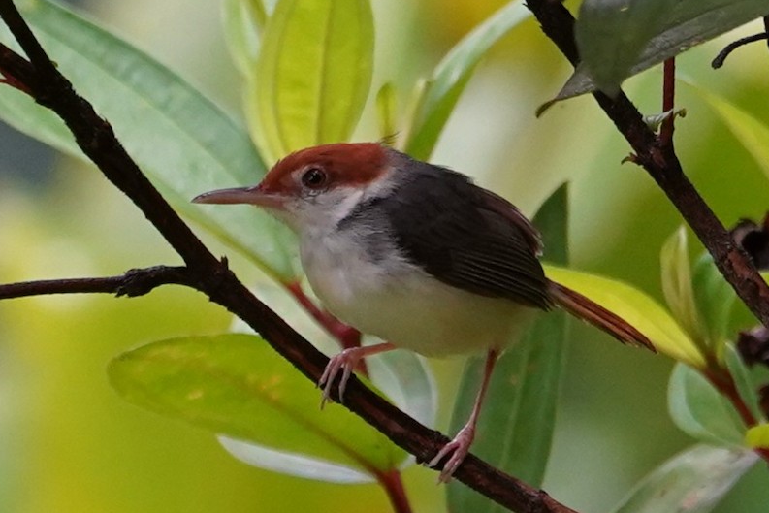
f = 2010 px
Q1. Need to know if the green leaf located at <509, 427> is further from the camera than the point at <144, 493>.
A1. No

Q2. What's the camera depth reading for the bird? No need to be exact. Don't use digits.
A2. Fifty-two centimetres

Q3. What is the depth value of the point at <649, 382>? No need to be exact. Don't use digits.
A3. Sixty-five centimetres

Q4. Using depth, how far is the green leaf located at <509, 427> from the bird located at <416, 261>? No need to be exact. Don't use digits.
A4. Seven centimetres

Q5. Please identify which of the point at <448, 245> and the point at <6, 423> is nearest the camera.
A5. The point at <448, 245>

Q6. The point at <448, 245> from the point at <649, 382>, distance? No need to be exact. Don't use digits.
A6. Sixteen centimetres

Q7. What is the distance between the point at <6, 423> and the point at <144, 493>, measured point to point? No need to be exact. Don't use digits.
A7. Nine centimetres

